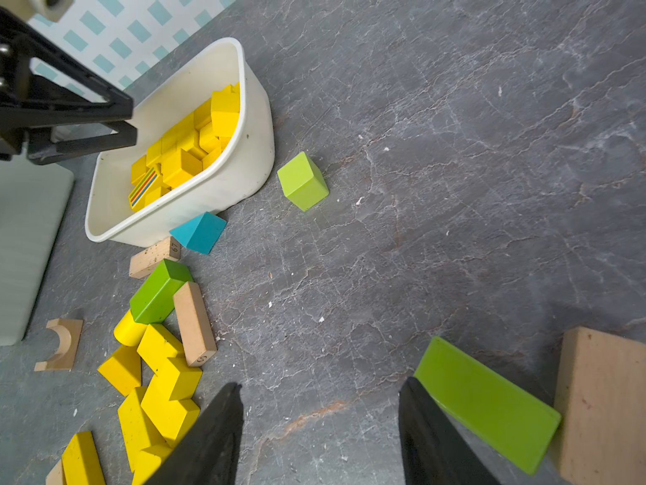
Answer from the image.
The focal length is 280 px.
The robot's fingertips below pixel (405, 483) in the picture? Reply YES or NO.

NO

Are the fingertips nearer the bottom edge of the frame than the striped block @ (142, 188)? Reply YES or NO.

YES

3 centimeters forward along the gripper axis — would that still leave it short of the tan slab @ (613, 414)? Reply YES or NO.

NO

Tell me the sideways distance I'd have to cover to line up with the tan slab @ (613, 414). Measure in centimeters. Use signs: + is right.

+12

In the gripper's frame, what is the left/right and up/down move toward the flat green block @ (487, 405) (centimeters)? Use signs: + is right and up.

+8, -4

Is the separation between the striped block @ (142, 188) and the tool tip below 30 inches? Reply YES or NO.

YES

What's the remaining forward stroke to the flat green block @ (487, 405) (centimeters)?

3

